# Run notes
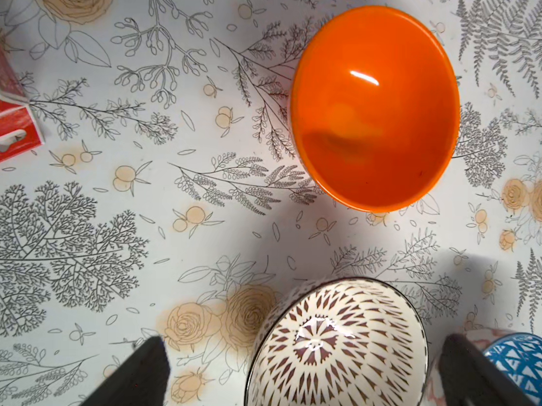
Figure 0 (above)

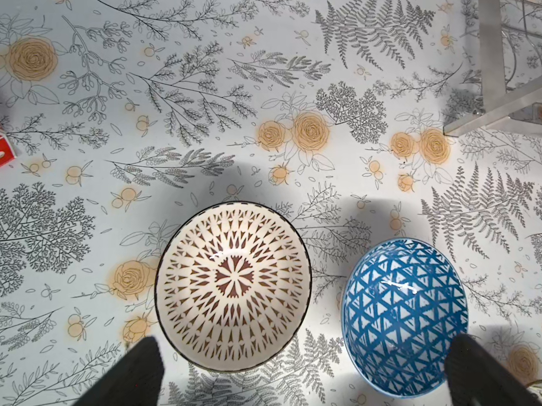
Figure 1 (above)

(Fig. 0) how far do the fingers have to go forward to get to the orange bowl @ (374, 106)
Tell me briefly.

165 mm or so.

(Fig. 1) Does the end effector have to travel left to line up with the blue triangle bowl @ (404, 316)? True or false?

false

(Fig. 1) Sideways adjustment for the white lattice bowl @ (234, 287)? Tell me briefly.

About 57 mm left.

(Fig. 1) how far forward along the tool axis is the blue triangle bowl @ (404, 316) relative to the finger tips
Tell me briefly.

About 159 mm, forward only.

